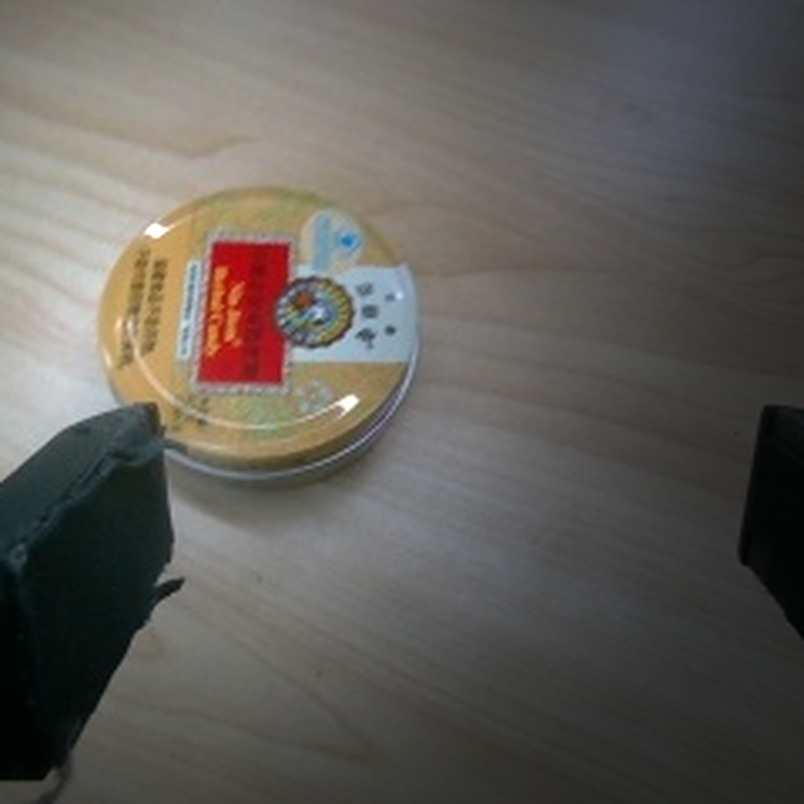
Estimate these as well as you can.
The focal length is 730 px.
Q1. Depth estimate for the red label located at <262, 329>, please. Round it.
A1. It's about 16 centimeters away.

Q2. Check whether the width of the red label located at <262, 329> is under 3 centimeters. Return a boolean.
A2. true

